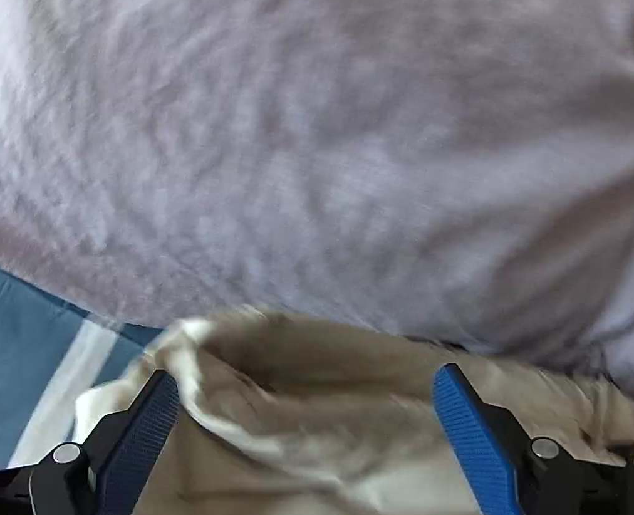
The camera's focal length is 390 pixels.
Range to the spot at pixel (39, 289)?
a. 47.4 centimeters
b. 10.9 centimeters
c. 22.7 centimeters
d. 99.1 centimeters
c

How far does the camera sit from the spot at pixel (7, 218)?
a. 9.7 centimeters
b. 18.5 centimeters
b

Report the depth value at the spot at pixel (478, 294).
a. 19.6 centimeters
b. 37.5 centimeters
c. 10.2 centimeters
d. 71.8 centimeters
a

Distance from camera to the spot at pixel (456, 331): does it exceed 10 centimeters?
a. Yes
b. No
a

